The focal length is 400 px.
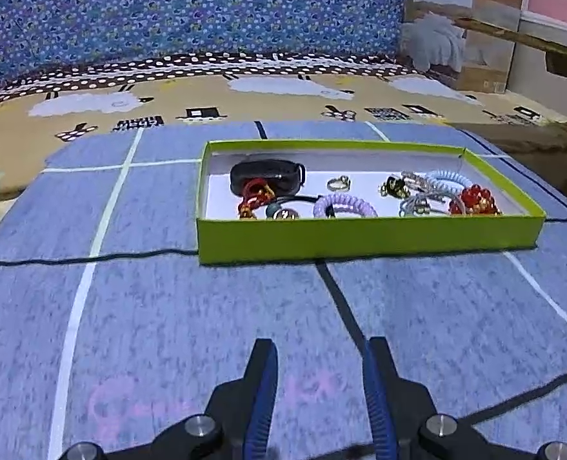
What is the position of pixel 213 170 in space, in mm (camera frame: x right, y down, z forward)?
(-67, -57, 376)

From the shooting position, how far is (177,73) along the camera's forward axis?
117.0 centimetres

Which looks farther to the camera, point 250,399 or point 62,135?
point 62,135

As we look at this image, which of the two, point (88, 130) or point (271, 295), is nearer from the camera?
point (271, 295)

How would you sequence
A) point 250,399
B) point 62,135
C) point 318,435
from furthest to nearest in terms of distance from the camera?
1. point 62,135
2. point 318,435
3. point 250,399

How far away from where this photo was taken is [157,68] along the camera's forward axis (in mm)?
1225

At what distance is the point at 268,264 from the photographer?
0.262 meters

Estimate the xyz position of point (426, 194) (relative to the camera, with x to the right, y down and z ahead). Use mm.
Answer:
(123, -32, 327)

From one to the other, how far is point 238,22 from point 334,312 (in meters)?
1.415

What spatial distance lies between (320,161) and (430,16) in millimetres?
1302

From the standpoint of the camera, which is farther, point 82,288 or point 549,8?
point 549,8

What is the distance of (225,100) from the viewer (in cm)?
90.4

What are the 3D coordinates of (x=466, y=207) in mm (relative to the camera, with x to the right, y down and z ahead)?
(160, -21, 324)

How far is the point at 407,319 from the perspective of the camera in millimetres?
221

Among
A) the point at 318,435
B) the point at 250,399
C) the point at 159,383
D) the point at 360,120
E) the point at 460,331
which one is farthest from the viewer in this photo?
the point at 360,120

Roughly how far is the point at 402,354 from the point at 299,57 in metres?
1.443

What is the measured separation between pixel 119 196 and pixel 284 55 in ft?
4.248

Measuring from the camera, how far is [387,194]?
0.357m

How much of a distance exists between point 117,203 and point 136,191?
28 millimetres

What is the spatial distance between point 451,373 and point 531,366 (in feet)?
0.177

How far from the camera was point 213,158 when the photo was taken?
0.373m

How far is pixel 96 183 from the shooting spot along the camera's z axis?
35.9cm

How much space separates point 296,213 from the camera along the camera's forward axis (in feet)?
1.024
